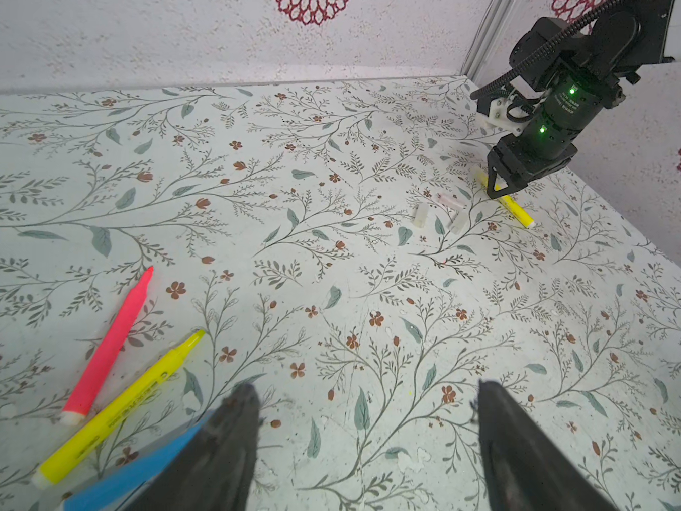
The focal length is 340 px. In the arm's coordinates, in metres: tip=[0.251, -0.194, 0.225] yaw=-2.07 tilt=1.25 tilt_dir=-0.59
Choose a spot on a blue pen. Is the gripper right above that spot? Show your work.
Blue pen: at (143, 469)
Where the gripper would land: (286, 501)
Error right in the picture ≈ -0.100 m
Error up in the picture ≈ 0.014 m
Picture right, in the arm's axes = (cos(yaw), sin(yaw)) = (cos(-2.07), sin(-2.07)) = (-0.479, -0.878)
Picture up, in the arm's axes = (-sin(yaw), cos(yaw)) = (0.878, -0.479)
Move = error right * picture right + error up * picture up = -0.100 * (-0.479, -0.878) + 0.014 * (0.878, -0.479) = (0.060, 0.081) m
New position = tip + move = (0.251, -0.194) + (0.060, 0.081) = (0.311, -0.113) m
Length of the move = sqrt(0.060^2 + 0.081^2) = 0.101 m
Lined up (within 0.02 m)? 0.101 >= 0.02, so no
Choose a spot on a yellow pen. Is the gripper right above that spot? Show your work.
Yellow pen: at (66, 458)
Where the gripper would land: (286, 501)
Error right in the picture ≈ -0.147 m
Error up in the picture ≈ 0.018 m
Picture right, in the arm's axes = (cos(yaw), sin(yaw)) = (cos(-2.07), sin(-2.07)) = (-0.479, -0.878)
Picture up, in the arm's axes = (-sin(yaw), cos(yaw)) = (0.878, -0.479)
Move = error right * picture right + error up * picture up = -0.147 * (-0.479, -0.878) + 0.018 * (0.878, -0.479) = (0.086, 0.120) m
New position = tip + move = (0.251, -0.194) + (0.086, 0.120) = (0.337, -0.074) m
Length of the move = sqrt(0.086^2 + 0.120^2) = 0.148 m
Lined up (within 0.02 m)? 0.148 >= 0.02, so no
